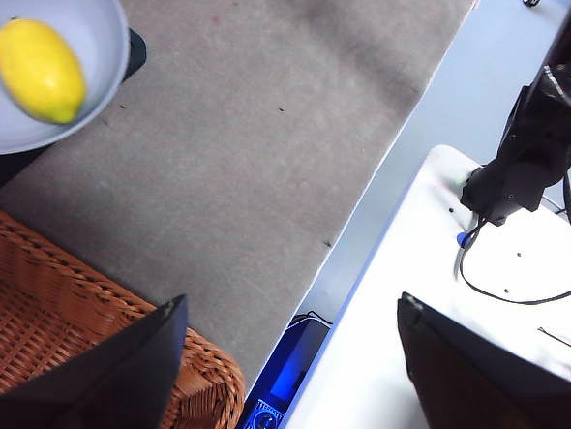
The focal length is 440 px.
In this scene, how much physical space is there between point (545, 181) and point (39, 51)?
46.5 cm

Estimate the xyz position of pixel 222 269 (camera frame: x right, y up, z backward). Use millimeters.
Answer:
(-60, -52, -415)

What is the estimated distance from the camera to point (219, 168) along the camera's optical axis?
0.452 meters

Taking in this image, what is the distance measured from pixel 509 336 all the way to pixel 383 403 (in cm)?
16.0

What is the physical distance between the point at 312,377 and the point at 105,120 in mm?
316

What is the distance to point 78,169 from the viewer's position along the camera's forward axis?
0.414m

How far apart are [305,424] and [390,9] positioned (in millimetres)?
533

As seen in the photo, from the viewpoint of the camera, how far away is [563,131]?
367 millimetres

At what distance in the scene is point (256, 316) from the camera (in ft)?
1.335

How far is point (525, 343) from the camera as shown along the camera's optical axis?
45.8cm

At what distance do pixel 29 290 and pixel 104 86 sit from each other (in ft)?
0.646

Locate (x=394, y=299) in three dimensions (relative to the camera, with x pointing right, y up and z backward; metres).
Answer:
(0.110, -0.086, -0.443)

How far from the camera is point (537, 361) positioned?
454mm

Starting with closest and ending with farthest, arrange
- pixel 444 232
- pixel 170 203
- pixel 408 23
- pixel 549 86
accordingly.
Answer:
pixel 549 86 < pixel 170 203 < pixel 444 232 < pixel 408 23

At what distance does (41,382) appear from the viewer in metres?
0.082

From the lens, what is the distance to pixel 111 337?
0.102 m

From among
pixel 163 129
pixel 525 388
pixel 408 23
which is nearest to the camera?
pixel 525 388

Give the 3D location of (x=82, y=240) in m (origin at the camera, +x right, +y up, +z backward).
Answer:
(-0.178, -0.023, -0.392)

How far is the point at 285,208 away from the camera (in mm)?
456

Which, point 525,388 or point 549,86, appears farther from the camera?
point 549,86

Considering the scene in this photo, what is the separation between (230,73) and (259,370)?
32.1cm

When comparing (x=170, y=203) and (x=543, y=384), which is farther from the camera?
(x=170, y=203)
